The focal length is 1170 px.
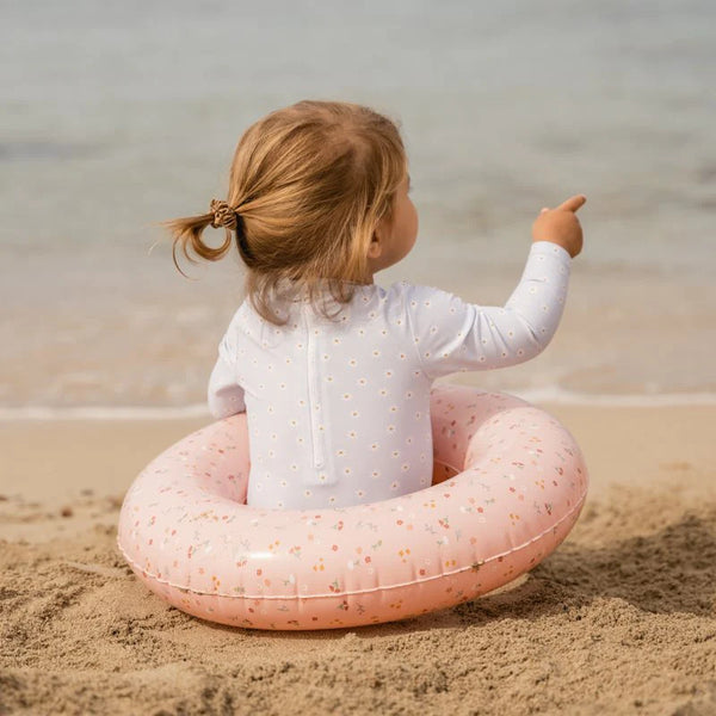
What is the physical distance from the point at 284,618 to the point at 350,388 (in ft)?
2.04

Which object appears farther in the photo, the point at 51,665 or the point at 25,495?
the point at 25,495

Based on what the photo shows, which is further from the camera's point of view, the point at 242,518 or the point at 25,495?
the point at 25,495

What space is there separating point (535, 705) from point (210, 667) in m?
0.75

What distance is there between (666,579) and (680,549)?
0.87 feet

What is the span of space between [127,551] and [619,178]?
7687 millimetres

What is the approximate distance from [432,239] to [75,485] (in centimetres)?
441

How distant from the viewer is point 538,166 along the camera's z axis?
10.5 meters

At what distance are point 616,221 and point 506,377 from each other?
346 centimetres

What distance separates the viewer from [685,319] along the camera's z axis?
6449 millimetres

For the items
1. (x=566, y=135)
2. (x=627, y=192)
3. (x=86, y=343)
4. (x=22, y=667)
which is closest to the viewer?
(x=22, y=667)

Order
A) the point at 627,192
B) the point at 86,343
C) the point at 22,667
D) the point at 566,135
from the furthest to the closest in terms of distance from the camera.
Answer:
the point at 566,135 → the point at 627,192 → the point at 86,343 → the point at 22,667

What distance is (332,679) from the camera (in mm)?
2604

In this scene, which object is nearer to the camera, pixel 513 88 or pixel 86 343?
pixel 86 343

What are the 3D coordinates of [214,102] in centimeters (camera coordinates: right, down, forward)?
(-156, -277, 1270)

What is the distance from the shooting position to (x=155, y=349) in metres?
6.24

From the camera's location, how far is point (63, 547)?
3.96 m

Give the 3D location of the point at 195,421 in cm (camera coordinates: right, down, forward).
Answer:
(-74, 29, 532)

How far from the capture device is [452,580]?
2.90 m

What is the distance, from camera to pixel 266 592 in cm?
290

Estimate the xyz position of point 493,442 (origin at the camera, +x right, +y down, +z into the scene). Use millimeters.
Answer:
(391, 243, 3385)

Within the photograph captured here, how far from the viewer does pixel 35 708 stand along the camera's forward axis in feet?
7.72

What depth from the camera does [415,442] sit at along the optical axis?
3213mm
